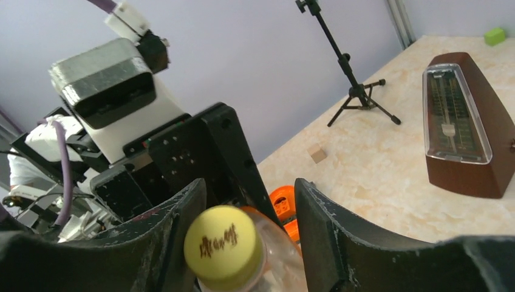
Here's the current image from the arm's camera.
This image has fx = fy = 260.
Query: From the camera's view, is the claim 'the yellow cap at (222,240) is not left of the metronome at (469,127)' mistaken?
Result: yes
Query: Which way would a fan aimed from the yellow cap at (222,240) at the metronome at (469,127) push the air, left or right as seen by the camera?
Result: right
